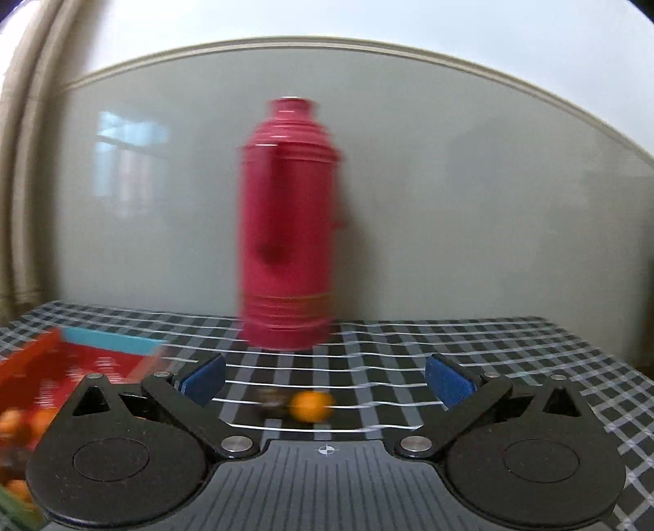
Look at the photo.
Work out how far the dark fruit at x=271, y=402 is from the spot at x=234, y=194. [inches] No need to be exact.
Approximately 15 in.
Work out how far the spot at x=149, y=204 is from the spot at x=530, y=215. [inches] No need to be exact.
Approximately 31 in.
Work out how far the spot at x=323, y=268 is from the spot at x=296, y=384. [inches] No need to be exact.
Approximately 7 in.
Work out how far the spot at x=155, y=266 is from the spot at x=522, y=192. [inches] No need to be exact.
Approximately 30 in.
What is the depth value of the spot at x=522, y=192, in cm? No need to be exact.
Maybe 53 cm.
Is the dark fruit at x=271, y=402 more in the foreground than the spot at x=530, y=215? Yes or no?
Yes.
